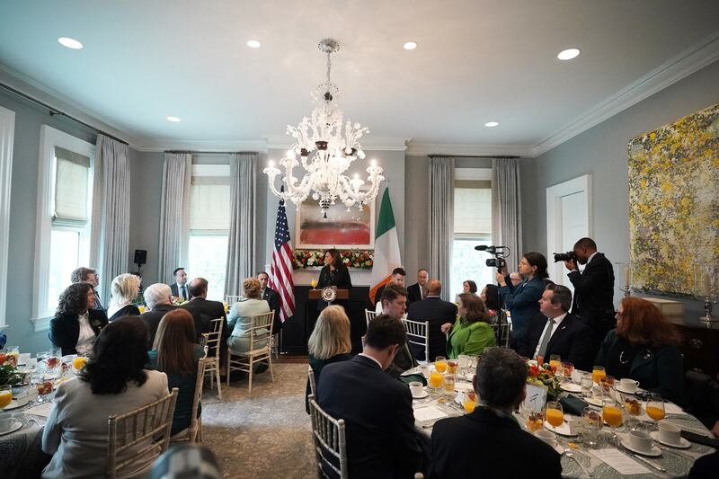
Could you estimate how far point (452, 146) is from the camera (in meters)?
6.78

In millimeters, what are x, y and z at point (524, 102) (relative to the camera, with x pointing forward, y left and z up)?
(4883, -2205, 1826)

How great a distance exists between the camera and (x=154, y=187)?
6.85 m

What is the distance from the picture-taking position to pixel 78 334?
3.18 meters

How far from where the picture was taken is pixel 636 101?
4.43 m

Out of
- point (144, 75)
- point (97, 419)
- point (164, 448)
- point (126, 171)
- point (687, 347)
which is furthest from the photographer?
point (126, 171)

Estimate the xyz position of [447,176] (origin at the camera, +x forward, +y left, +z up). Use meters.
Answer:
(6.68, -1.60, 1.15)

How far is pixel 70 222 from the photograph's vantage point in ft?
17.2

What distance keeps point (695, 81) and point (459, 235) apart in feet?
12.5

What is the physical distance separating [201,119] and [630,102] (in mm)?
5902

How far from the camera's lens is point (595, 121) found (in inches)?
203

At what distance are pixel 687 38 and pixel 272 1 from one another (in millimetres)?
3761

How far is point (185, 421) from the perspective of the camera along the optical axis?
2.42 meters

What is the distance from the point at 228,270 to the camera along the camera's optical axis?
257 inches

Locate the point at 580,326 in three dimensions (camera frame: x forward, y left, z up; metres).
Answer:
(2.87, -1.73, -0.68)

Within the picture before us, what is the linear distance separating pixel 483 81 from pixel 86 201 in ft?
19.4

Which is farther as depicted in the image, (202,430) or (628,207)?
(628,207)

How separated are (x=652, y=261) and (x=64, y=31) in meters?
6.37

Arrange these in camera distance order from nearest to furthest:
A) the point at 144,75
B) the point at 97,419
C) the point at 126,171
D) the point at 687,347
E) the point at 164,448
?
the point at 97,419, the point at 164,448, the point at 687,347, the point at 144,75, the point at 126,171

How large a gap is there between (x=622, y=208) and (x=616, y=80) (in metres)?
1.53

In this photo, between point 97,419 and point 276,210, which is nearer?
point 97,419

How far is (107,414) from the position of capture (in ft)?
5.69

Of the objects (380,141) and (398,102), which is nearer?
(398,102)
